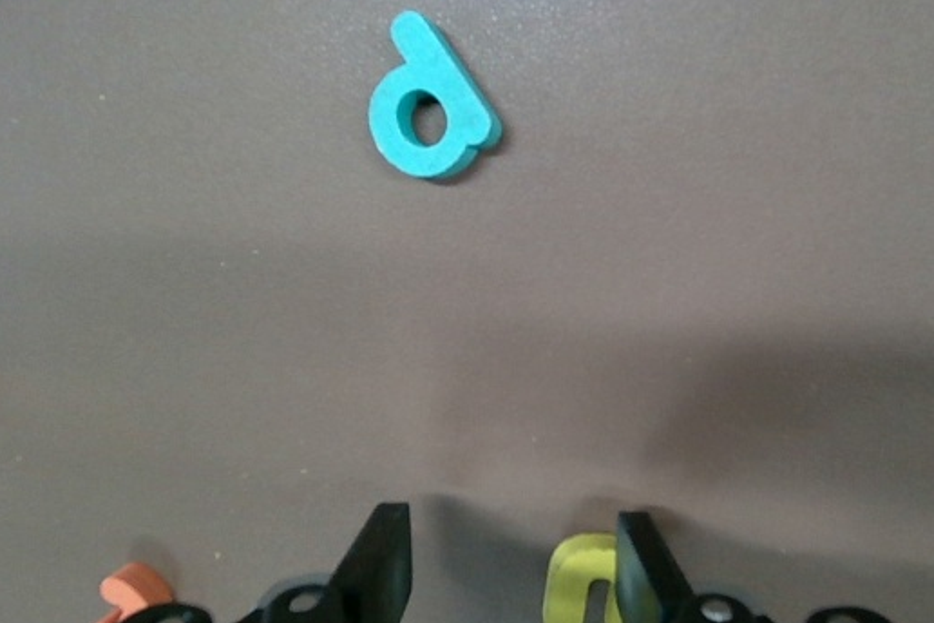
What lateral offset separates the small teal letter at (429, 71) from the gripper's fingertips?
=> 0.018 m to the left
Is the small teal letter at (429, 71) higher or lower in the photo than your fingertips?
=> higher
